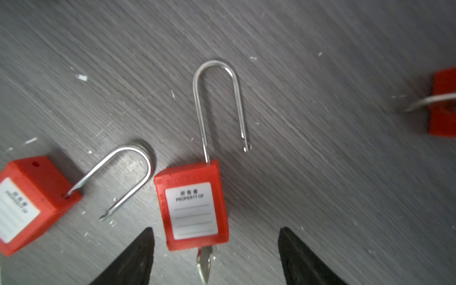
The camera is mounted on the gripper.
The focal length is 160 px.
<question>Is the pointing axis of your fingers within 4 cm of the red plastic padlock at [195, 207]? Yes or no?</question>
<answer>Yes.</answer>
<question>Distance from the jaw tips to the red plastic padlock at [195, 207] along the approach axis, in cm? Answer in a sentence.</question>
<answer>Measured along the approach axis, the fingertips are short of the red plastic padlock at [195, 207] by 0.8 cm.</answer>
